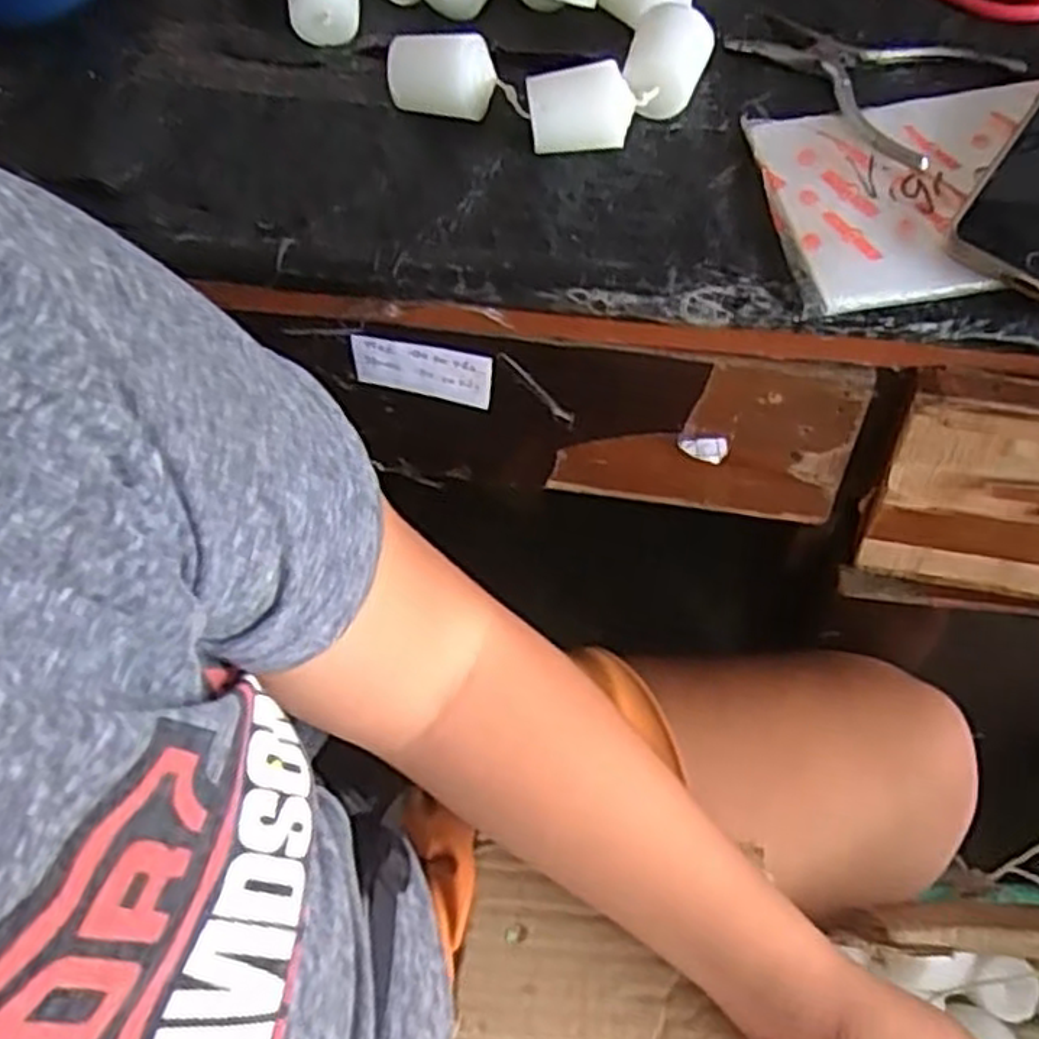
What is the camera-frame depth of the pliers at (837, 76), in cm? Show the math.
Opposite edges: (768, 24), (1026, 66)
Physical size across the view ≈ 13.2 cm
Size in the image = √((1026 - 768)² + (66 - 24)²) = 261 px
Focal length ≈ 900 px
Depth = focal length × physical size / size in the image = 900 × 13.2 / 261 = 45.5 cm
